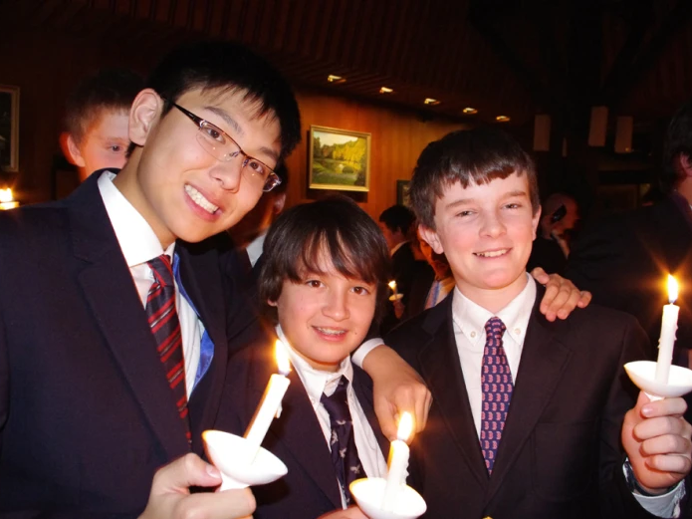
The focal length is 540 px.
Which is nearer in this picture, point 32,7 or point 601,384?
point 601,384

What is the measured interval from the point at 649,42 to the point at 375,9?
12.8 feet

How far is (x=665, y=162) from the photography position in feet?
9.58

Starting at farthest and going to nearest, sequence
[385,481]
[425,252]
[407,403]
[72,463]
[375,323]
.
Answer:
[425,252], [375,323], [407,403], [72,463], [385,481]

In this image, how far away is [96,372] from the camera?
1217mm

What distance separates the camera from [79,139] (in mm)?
2531

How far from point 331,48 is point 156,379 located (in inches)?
222

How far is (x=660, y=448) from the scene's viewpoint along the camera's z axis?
1219mm

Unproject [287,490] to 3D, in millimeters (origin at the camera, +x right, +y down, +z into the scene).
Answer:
(-177, 698, 1631)

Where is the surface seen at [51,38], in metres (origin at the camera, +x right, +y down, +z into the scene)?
(-2.90, -2.17, 5.31)

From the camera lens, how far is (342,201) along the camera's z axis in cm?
222

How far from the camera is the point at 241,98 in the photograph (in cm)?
159

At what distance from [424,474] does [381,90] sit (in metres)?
6.71

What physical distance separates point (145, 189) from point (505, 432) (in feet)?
4.24

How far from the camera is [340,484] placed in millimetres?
1707

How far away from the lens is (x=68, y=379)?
1179 mm

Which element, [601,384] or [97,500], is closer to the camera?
[97,500]

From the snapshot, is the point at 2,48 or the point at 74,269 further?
the point at 2,48

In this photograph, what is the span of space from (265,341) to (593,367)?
3.52 feet

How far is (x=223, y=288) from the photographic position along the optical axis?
6.09 feet

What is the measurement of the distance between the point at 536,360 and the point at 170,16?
4.68 meters

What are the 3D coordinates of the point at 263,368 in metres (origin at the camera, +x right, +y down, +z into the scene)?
(-0.26, 0.34, 1.71)

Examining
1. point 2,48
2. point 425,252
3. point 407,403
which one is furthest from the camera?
point 2,48
